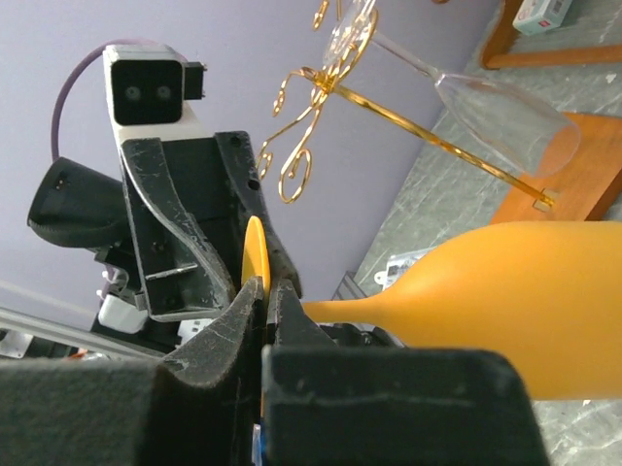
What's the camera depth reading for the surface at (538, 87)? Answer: 0.611 m
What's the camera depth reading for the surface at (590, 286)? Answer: 0.154 m
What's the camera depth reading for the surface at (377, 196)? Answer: 0.857 m
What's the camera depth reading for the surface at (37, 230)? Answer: 0.282 m
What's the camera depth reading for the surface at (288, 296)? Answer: 0.116 m
